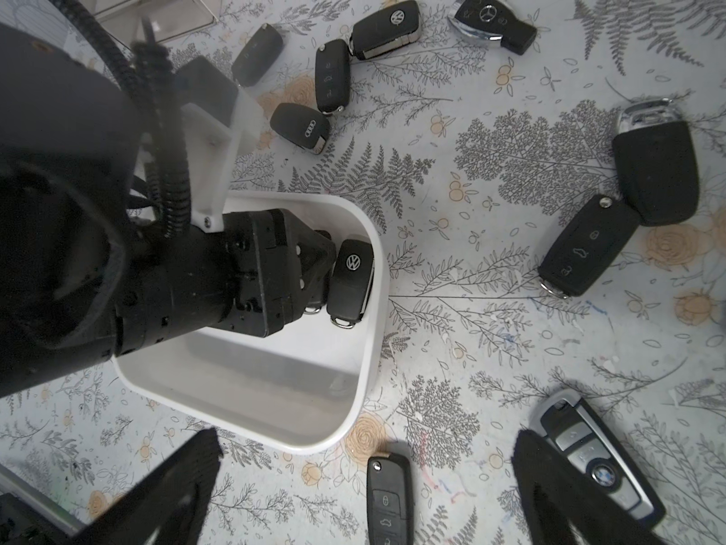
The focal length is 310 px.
Identify whichever of the Audi fob seen at (302, 126) and the car key seen at (351, 279) lies farther from the camera.
Options: the Audi fob | the car key
the Audi fob
If you measured straight from the BMW fob seen at (595, 467) to the car key seen at (351, 279) with a ruler, what would you get?
Options: 390 millimeters | 195 millimeters
195 millimeters
Compute the norm of the vector from the Audi fob seen at (302, 126) to the storage box seen at (370, 340).
Options: 979 millimeters | 447 millimeters | 204 millimeters
204 millimeters
If you measured straight from point (476, 101) to point (86, 220) with a ruler, what would you get?
Options: 757 millimeters | 381 millimeters | 270 millimeters | 537 millimeters
270 millimeters
In this picture, how far from the camera is the BMW fob seen at (595, 467)?
Options: 378 millimeters | 88 millimeters | 183 millimeters
183 millimeters
For point (86, 220) and the storage box seen at (370, 340), which is farther from the camera?
Options: the storage box seen at (370, 340) | point (86, 220)
the storage box seen at (370, 340)
